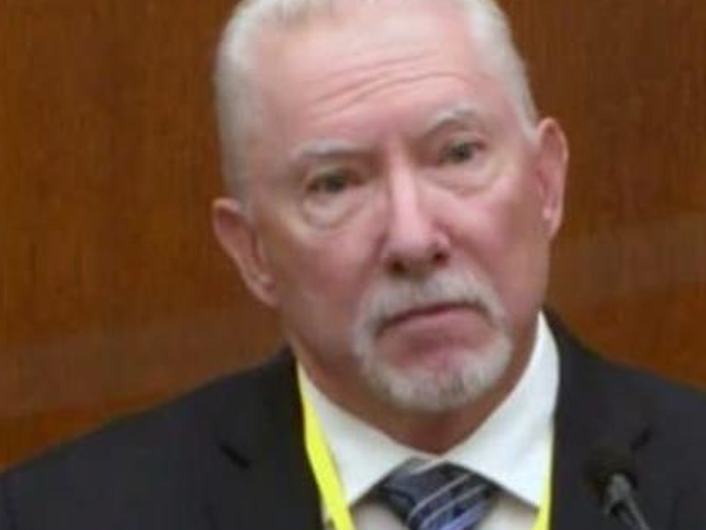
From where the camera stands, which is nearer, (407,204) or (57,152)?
(407,204)

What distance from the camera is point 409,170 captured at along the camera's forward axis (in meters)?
5.89

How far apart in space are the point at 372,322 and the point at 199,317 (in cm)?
314

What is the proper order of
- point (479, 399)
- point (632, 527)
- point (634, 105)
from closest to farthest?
1. point (632, 527)
2. point (479, 399)
3. point (634, 105)

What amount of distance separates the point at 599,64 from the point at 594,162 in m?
0.13

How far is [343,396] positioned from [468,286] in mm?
380

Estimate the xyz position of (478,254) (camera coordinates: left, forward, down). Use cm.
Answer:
(-11, 584, -1)

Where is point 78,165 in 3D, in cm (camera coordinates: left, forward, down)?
(37, 899, -13)

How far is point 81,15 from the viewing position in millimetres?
8955

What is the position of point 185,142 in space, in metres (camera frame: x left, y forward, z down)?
(0.22, 8.95, -0.16)

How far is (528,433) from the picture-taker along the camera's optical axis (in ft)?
20.1

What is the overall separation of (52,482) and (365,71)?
56cm

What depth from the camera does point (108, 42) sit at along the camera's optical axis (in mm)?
8946

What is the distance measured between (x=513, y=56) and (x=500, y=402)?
318 millimetres

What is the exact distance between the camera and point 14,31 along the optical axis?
8.99 metres

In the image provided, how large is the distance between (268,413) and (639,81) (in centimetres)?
254

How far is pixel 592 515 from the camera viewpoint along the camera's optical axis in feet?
19.7

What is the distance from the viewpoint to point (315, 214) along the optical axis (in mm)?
5974

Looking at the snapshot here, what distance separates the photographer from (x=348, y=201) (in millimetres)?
5947

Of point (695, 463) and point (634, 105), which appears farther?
point (634, 105)

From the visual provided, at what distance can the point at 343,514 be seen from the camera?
6031mm

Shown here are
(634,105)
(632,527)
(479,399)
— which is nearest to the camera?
(632,527)

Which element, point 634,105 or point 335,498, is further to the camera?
point 634,105
